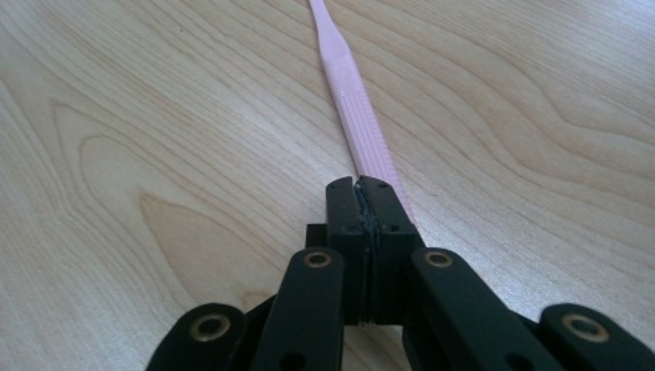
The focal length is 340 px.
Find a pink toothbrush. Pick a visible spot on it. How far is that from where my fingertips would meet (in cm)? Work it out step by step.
Where the fingertips would meet: at (353, 211), depth ~ 11.2 cm
Pink toothbrush: at (374, 164), depth ~ 10.6 cm
Ahead = object depth - fingertip depth = 10.6 - 11.2 = -0.6 cm
Right of the fingertips ~ 0.6 cm
Down from the fingertips ~ -1.5 cm
Distance = sqrt(ahead**2 + right**2 + down**2) = sqrt((-0.6)**2 + 0.6**2 + (-1.5)**2) = 1.7 cm
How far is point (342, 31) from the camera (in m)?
0.15
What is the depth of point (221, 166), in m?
0.13
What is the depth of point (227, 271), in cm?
11.4
